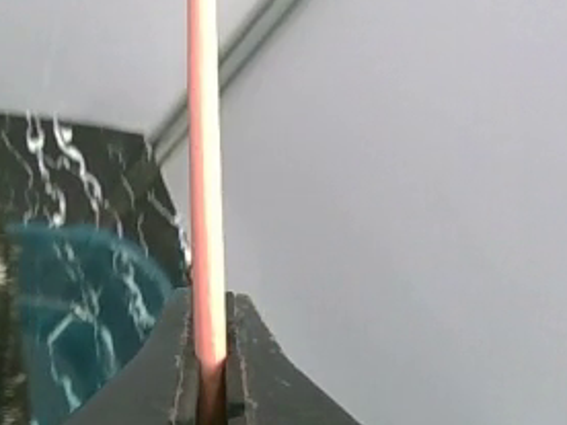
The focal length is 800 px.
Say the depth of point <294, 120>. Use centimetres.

85.4 cm

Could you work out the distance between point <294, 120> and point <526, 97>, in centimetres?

26.0 cm

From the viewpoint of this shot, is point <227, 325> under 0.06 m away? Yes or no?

no

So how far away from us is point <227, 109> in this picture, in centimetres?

92.6 cm

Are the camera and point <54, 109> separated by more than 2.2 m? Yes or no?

no

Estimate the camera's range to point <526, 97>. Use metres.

0.676 m

